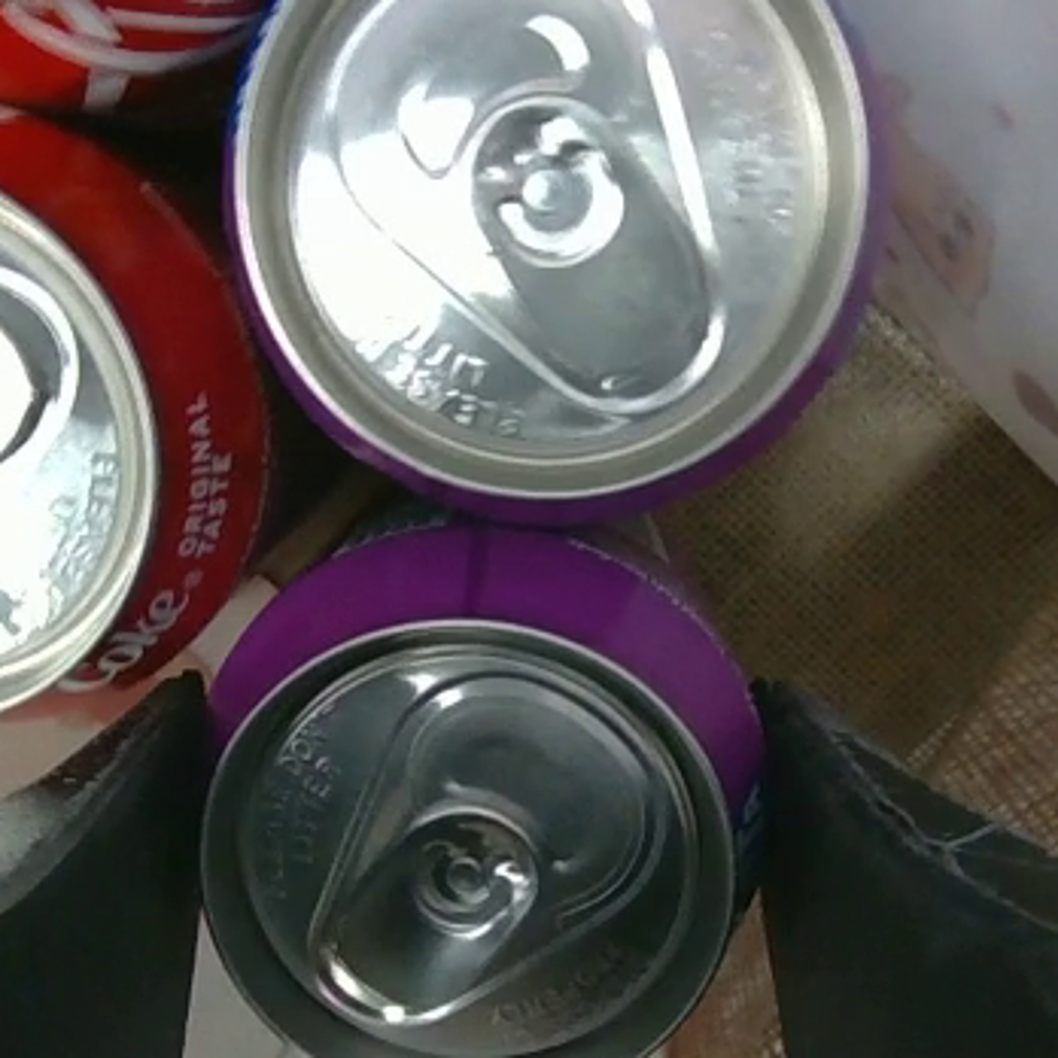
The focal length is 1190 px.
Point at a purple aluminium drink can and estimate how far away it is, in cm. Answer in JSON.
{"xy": [551, 141], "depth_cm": 10.2}
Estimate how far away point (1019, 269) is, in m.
0.151
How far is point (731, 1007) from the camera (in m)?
0.174
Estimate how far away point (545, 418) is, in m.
0.108
